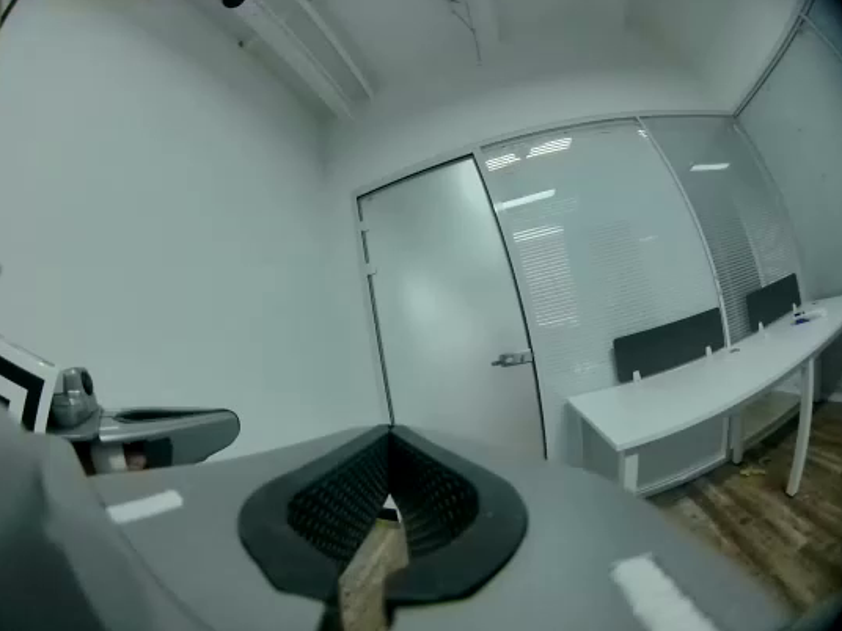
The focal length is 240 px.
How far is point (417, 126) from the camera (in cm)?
148.1
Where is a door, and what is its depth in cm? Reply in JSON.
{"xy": [453, 310], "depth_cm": 129.2}
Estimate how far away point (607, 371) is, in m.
0.933
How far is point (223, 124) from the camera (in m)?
0.931
